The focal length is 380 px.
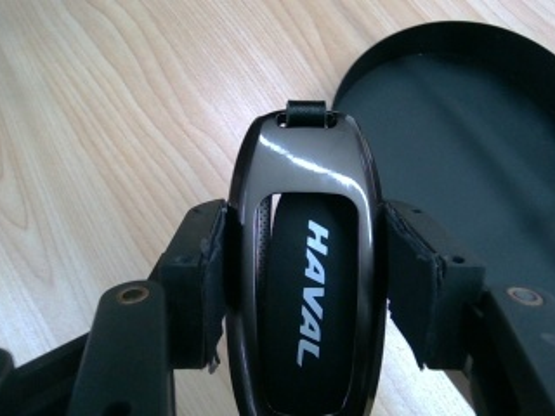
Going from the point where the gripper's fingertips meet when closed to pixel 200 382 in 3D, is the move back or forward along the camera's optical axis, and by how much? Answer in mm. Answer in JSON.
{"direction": "forward", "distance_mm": 91}

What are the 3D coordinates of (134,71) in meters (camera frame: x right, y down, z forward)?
(-0.099, -0.094, 0.258)

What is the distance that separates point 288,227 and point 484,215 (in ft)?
0.613

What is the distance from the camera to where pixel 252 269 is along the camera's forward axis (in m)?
0.084

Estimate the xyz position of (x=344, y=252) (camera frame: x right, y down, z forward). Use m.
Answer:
(0.015, 0.010, 0.084)

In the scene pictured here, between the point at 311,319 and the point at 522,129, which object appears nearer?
the point at 311,319

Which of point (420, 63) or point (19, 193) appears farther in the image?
point (420, 63)

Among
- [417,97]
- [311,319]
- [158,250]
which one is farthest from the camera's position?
[417,97]

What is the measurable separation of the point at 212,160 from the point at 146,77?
79 millimetres

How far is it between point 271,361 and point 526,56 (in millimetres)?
246

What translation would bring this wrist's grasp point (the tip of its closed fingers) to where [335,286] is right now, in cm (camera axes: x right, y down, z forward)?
(0.6, 1.1, -2.9)

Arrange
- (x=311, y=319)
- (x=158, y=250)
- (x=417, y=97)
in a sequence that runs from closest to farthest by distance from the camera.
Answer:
(x=311, y=319), (x=158, y=250), (x=417, y=97)

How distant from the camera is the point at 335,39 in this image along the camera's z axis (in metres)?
0.263

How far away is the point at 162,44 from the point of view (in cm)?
26.3

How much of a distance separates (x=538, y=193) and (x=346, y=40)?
158 mm

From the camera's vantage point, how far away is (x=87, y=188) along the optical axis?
0.235 meters

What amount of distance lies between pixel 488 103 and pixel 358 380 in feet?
0.749

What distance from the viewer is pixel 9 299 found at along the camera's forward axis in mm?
217

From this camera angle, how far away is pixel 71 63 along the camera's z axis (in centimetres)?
26.0

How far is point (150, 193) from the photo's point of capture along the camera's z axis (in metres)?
0.233

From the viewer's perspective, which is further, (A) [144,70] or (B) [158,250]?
(A) [144,70]

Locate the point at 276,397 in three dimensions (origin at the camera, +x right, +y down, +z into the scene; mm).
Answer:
(0, 43, 86)

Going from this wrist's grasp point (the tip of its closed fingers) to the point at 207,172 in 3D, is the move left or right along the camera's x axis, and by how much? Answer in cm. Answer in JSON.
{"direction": "left", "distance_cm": 5.1}

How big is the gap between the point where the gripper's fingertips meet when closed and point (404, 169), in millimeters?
146

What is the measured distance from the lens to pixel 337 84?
253mm

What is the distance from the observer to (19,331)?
212 mm

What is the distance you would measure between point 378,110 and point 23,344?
25.6 cm
